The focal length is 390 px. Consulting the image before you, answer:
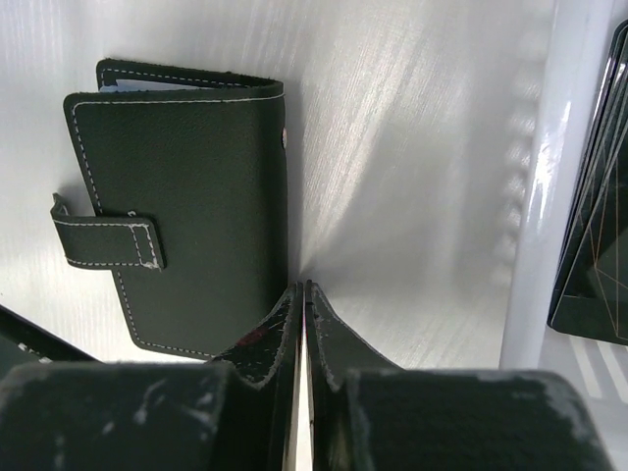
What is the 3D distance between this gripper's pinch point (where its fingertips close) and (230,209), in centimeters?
4.5

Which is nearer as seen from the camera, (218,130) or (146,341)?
(218,130)

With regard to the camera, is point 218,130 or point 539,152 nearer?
point 539,152

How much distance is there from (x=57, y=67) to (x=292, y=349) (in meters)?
0.14

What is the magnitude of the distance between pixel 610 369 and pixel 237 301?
0.12 metres

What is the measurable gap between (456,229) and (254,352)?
0.07 metres

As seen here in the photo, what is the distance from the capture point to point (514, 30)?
3.80 inches

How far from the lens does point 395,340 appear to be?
146 mm

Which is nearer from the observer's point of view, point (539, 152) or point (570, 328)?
point (539, 152)

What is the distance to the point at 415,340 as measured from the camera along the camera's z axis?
5.64 inches

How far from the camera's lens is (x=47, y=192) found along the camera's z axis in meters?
0.18

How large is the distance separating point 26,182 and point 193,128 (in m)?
0.12

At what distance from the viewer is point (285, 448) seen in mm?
63

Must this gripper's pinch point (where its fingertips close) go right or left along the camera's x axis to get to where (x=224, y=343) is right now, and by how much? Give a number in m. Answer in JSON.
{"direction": "left", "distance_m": 0.032}

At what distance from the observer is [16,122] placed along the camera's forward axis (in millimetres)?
166

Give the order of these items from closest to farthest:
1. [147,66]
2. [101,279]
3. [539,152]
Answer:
[539,152] < [147,66] < [101,279]

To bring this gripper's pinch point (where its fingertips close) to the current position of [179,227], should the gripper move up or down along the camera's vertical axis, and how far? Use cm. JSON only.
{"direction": "up", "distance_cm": 2.4}

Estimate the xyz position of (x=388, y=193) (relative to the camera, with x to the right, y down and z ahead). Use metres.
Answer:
(0.024, -0.015, 0.125)

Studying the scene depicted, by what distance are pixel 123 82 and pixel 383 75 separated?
9.1 cm

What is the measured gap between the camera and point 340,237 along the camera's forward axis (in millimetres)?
137

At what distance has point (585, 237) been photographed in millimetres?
102

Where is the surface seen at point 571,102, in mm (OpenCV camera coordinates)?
(44, -23, 65)

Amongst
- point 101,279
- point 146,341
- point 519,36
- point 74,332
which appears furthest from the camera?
point 74,332

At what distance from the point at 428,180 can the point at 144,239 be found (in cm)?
9.9

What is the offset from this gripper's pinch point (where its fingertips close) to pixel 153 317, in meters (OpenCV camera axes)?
(-0.062, 0.012, 0.007)

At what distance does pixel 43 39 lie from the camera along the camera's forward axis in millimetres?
145

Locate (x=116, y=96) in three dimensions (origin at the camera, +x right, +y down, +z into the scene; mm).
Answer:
(-62, -44, 119)
